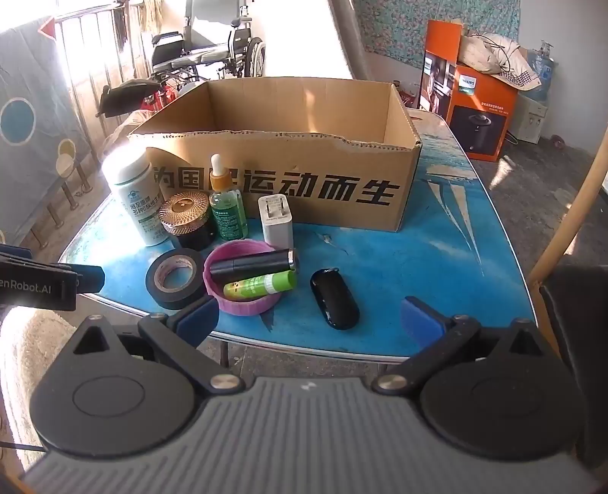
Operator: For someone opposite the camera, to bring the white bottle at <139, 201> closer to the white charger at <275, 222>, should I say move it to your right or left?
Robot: left
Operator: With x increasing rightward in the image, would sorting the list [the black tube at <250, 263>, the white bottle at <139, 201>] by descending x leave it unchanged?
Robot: yes
